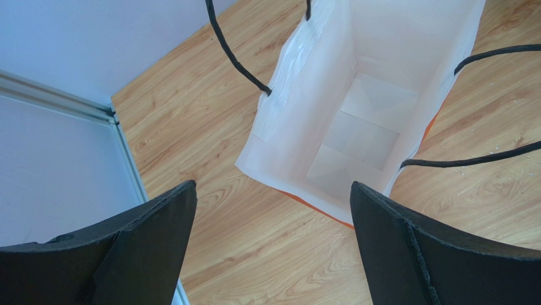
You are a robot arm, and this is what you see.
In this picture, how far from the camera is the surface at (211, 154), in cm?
about 53.3 cm
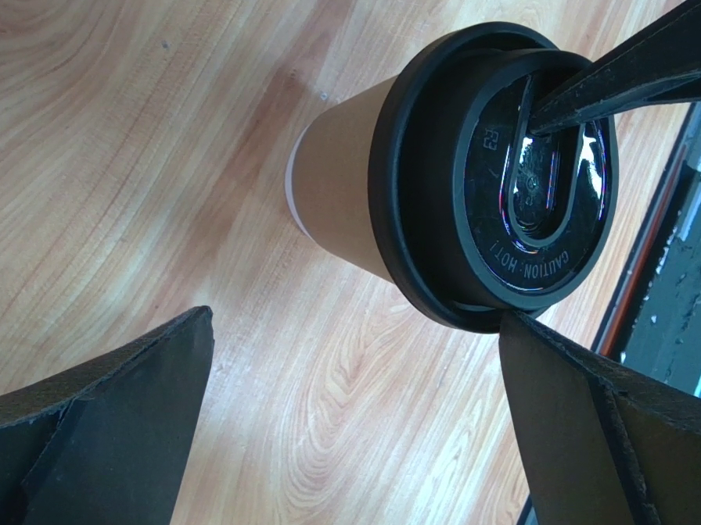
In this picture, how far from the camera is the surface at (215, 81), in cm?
about 19.1 cm
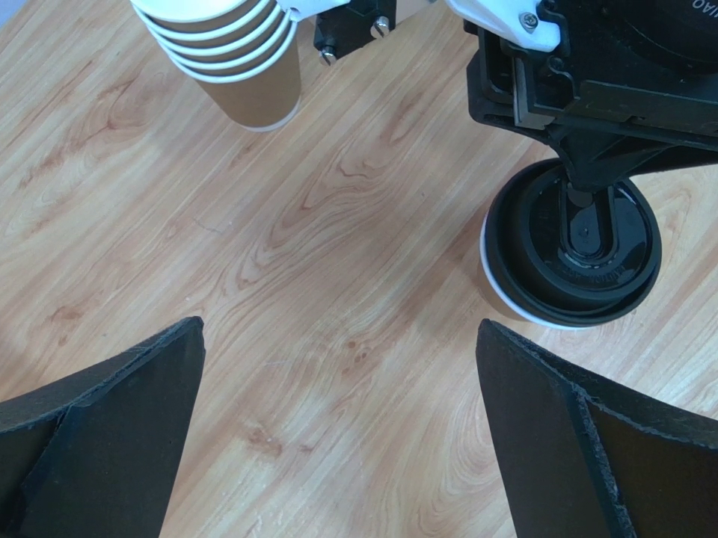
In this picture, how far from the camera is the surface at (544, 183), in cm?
about 24.0 cm
